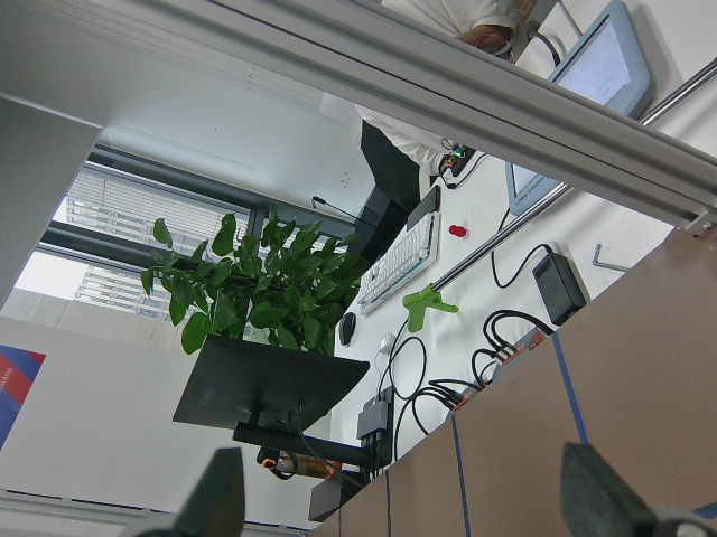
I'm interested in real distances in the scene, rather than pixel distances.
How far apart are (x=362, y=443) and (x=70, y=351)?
1827 mm

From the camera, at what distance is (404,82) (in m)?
0.364

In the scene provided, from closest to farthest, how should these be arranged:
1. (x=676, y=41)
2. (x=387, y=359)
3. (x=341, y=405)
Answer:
(x=676, y=41)
(x=387, y=359)
(x=341, y=405)

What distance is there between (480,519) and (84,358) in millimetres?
2307

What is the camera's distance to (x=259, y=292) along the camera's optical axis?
297.9 cm

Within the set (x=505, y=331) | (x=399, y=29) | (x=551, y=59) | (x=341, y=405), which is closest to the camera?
(x=399, y=29)

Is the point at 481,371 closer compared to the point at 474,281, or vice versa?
the point at 481,371

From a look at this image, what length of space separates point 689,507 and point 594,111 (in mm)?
332

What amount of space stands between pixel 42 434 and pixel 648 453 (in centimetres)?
239.7

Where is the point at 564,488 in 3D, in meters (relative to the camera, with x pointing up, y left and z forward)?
(-0.061, -0.056, 0.144)

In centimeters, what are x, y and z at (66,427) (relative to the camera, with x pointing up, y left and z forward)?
(-68.7, 126.5, 223.3)

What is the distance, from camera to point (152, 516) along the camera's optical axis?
114.3 cm

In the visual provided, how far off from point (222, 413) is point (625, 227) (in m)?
0.920

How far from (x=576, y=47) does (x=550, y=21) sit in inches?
8.08

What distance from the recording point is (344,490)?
1157 mm

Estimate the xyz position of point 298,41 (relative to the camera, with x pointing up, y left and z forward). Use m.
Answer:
(0.150, 0.041, 0.344)

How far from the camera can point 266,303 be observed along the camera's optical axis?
295.8 cm

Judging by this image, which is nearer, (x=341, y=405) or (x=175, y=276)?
(x=341, y=405)

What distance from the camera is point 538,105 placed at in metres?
0.377

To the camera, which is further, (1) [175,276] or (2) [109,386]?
(1) [175,276]

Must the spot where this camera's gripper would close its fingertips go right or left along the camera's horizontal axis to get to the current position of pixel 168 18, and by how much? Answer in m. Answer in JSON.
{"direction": "left", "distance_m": 0.134}

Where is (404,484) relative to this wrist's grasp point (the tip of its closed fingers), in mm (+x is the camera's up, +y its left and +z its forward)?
(-309, -63, 722)

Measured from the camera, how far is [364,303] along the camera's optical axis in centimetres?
152.3

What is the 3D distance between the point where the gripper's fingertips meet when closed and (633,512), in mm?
68

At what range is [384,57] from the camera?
1.151 feet

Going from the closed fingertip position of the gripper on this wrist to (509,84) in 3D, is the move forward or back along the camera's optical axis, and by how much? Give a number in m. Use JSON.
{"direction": "forward", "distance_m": 0.208}

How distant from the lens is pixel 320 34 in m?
0.339
